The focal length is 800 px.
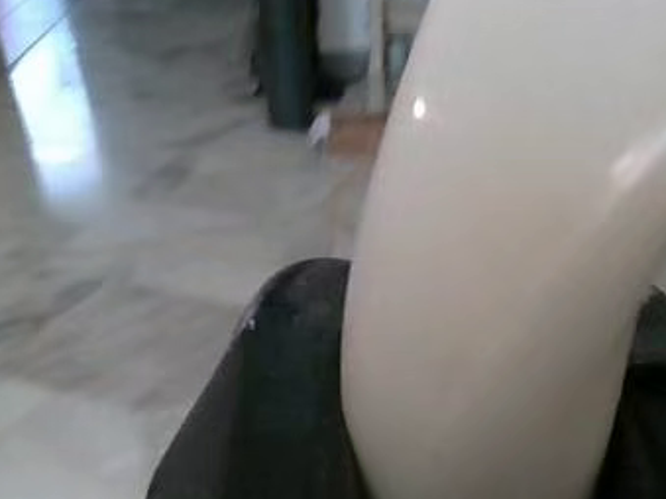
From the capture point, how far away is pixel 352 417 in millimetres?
61

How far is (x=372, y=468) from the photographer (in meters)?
0.060

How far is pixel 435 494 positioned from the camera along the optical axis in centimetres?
5.8

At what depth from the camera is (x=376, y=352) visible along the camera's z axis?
58mm

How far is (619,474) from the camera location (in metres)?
0.063
